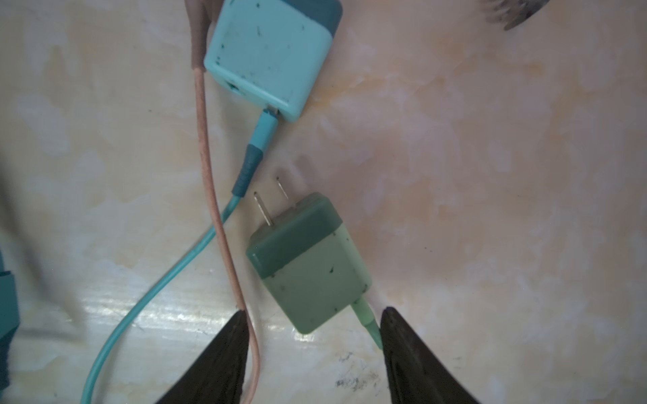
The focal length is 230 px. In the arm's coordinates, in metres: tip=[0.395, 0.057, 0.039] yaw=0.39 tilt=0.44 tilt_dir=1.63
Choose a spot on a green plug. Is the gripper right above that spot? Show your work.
Green plug: pixel (304, 257)
Spot straight below the gripper: (310, 315)
Error right in the image ≈ -0.002 m
Error up in the image ≈ 0.026 m
Image right, in the arm's axes = (cos(yaw), sin(yaw)) = (cos(0.39), sin(0.39)) = (0.925, 0.380)
Image up, in the arm's axes = (-sin(yaw), cos(yaw)) = (-0.380, 0.925)
Move = error right × image right + error up × image up = -0.002 × (0.925, 0.380) + 0.026 × (-0.380, 0.925) = (-0.012, 0.023) m
New position = tip + move = (0.395, 0.057) + (-0.012, 0.023) = (0.383, 0.080) m
Length of the move = √((-0.012)² + 0.023²) = 0.026 m
Lined up (within 0.02 m)? 0.026 ≥ 0.02, so no
